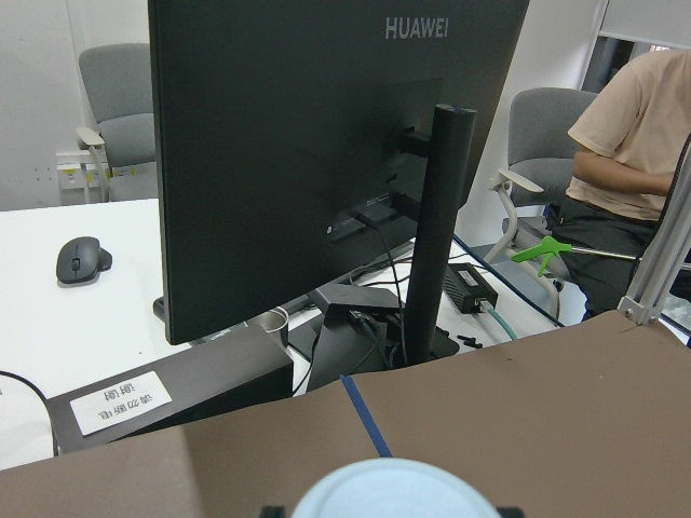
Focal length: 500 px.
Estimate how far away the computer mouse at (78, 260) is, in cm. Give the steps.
Real size ≈ 7.0 cm
Edges: (58, 274), (99, 248)
Apparent size = √((99 − 58)² + (274 − 248)²) = 49 px
Depth = focal length × real size / apparent size = 500 × 7.0 / 49 = 71.4 cm
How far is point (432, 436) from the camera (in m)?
0.425
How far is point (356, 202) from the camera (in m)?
0.531
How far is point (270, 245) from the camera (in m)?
0.465
